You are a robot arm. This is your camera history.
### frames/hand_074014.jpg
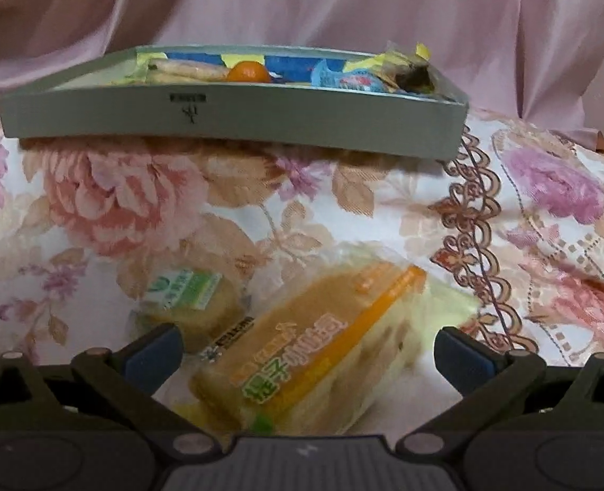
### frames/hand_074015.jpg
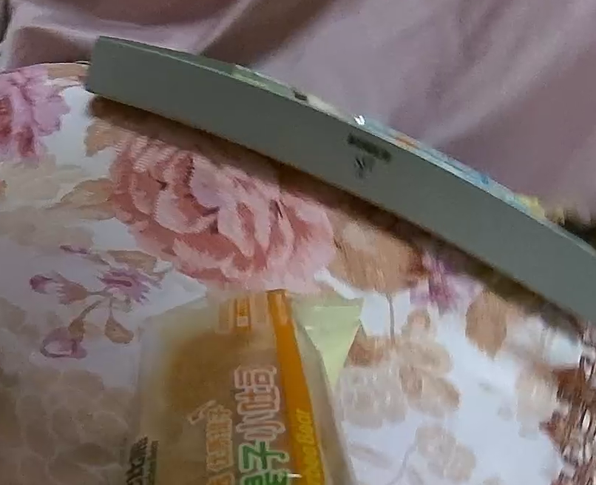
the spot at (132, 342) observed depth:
226 millimetres.
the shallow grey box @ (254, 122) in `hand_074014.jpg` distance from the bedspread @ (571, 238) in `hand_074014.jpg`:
233 millimetres.
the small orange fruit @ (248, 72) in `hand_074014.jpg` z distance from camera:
278 millimetres.
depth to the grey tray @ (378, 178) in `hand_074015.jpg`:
295 millimetres.
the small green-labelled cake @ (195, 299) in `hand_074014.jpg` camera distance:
187 millimetres.
